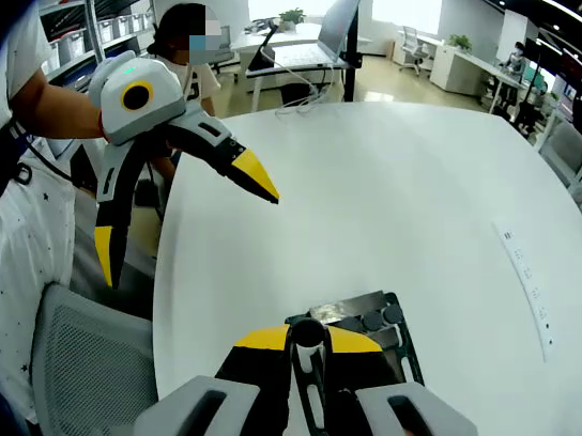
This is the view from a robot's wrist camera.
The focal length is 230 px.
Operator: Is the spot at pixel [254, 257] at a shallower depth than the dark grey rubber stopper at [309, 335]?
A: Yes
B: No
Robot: B
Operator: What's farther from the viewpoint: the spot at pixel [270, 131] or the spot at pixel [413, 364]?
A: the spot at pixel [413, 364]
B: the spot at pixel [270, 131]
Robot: B
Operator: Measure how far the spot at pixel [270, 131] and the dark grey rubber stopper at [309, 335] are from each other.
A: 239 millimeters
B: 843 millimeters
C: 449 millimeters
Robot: C
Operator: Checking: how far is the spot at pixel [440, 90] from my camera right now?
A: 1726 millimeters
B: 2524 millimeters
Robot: B
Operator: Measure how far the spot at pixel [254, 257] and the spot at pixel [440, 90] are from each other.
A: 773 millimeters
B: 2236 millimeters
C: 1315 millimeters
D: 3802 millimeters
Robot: D
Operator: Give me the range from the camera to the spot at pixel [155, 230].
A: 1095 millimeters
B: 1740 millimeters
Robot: A
